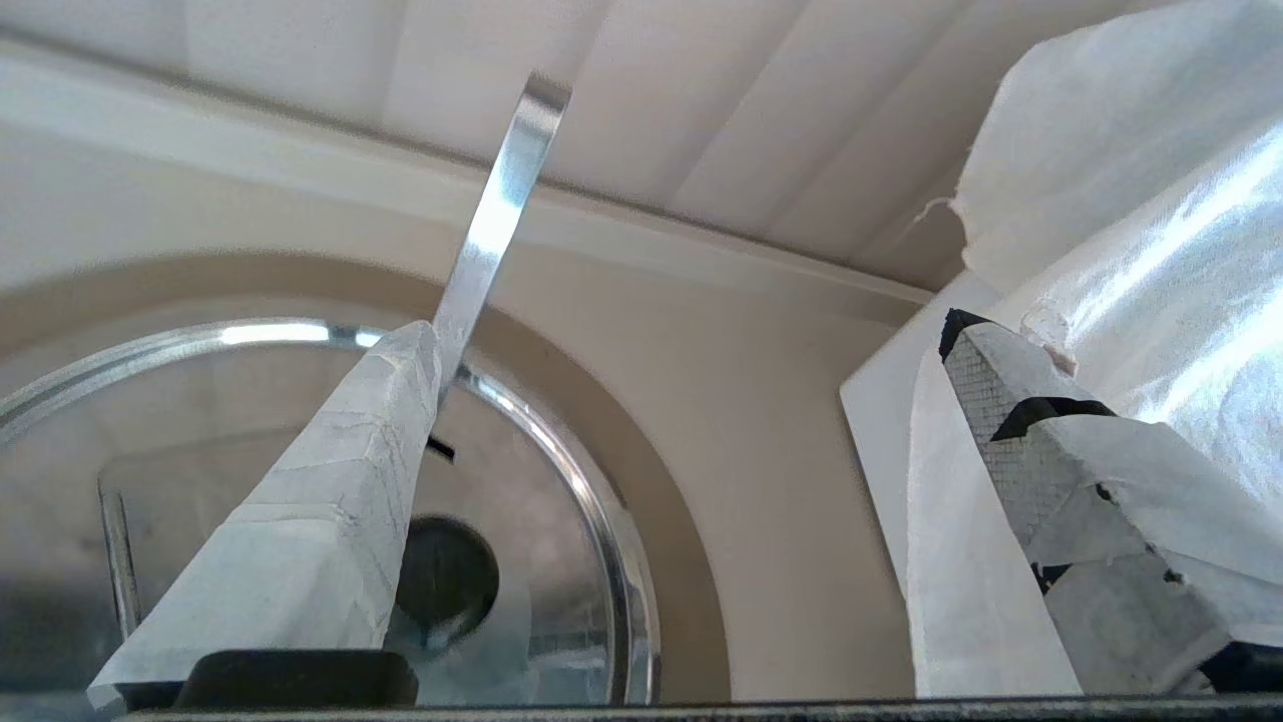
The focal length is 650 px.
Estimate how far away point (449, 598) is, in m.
0.22
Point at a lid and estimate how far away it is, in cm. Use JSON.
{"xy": [541, 542], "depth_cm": 26.1}
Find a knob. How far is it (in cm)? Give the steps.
Position in the image: (450, 578)
Edge pixels: (438, 650), (459, 520)
Span in the image = √((459 - 438)² + (650 - 520)²) = 132 px
True span ≈ 4.4 cm
Depth = focal length · true span / span in the image = 650 · 4.4 / 132 = 21.7 cm
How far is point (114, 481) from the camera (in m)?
0.20
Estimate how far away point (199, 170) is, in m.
0.28
